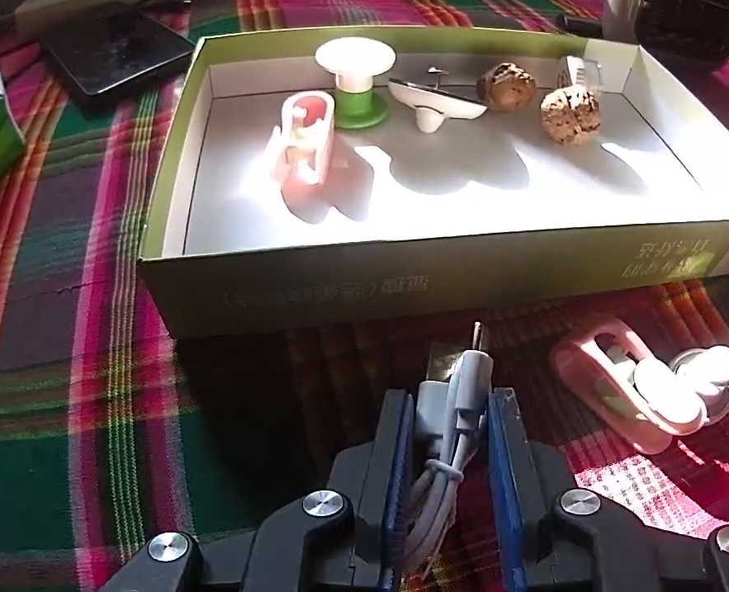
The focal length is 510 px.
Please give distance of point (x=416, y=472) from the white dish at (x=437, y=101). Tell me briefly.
Just about 158 mm.

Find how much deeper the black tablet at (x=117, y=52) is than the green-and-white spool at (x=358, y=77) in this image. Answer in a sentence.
That's about 61 mm.

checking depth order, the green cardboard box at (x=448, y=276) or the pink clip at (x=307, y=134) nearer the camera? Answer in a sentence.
The green cardboard box is nearer the lens.

